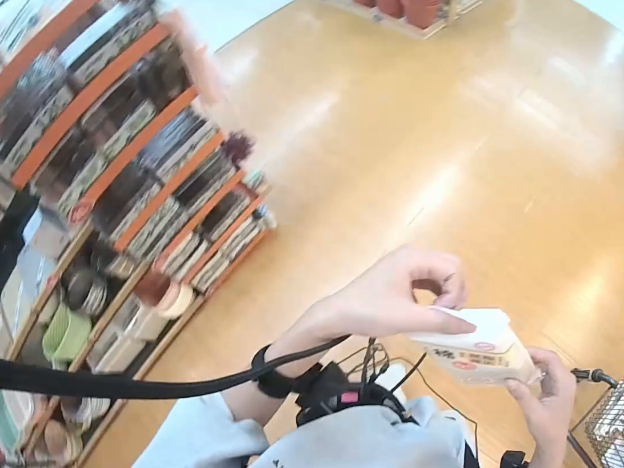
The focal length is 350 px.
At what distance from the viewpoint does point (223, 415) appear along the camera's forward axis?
339 mm

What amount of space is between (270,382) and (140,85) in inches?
32.38

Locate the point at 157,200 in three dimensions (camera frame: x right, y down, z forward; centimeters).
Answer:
(-51.4, -11.3, 108.5)

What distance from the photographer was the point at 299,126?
77.36 inches

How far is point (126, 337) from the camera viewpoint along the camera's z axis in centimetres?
145.5

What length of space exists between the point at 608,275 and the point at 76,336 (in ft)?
8.131

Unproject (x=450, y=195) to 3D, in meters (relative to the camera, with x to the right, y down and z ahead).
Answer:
(0.658, -0.192, 1.593)

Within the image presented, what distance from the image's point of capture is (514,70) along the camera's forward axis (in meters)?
1.858

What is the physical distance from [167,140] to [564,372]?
1.134 m

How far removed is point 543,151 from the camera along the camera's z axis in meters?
1.549

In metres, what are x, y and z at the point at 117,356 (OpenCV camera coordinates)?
(-0.971, 0.564, 1.456)

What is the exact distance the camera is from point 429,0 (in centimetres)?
202.2

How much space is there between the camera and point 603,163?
1.467 m

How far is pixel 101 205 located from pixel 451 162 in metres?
1.514

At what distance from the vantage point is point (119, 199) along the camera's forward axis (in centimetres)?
99.5

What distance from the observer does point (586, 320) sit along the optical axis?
1211mm
